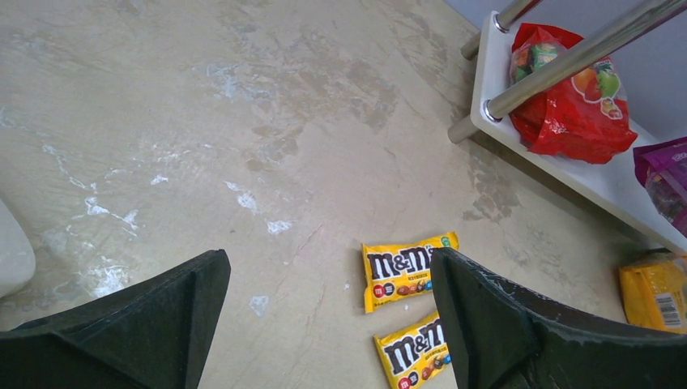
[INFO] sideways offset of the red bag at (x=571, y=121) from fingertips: right 25.0 centimeters
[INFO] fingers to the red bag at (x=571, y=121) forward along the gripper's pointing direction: 23.2 centimeters
